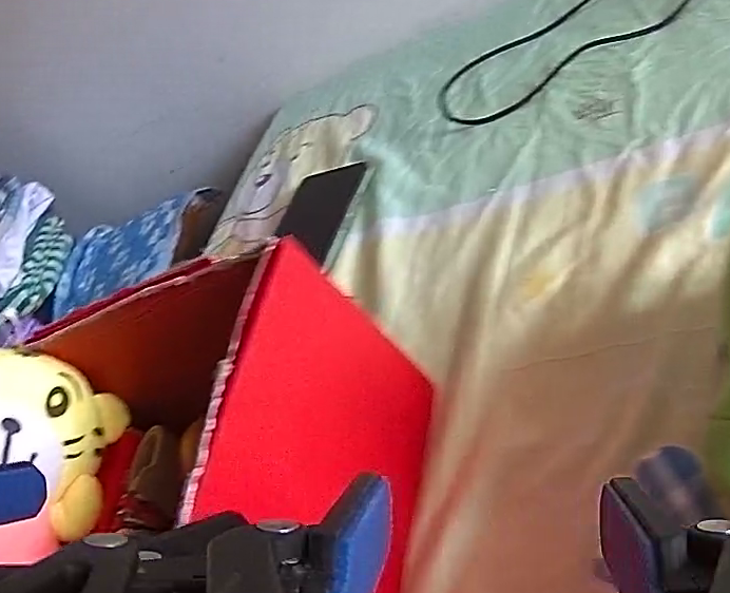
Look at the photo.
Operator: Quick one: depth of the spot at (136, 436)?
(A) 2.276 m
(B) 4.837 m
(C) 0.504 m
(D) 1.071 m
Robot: C
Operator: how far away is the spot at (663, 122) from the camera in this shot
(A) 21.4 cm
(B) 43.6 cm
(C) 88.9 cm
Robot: B
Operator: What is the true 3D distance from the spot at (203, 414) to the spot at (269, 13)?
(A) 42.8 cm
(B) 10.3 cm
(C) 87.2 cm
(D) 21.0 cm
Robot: A
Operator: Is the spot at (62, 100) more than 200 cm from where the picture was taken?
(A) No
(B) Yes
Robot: A
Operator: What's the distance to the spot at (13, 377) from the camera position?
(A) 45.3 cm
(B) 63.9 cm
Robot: A
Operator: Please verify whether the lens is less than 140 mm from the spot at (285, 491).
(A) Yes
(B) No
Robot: B
